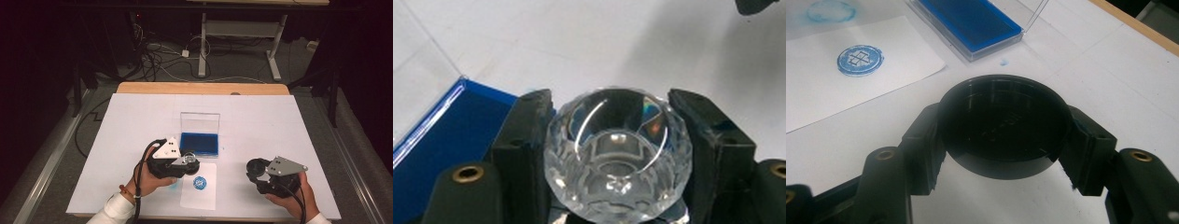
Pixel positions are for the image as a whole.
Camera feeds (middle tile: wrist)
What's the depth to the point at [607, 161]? 8.7 centimetres
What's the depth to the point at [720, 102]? 26.2 centimetres
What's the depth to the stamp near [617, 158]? 8.7 centimetres
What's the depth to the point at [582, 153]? 8.8 centimetres
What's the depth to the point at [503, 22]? 33.7 centimetres
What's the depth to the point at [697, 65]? 29.0 centimetres
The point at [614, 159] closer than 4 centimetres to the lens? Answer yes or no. No
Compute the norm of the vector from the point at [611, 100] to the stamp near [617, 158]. 1.8 centimetres
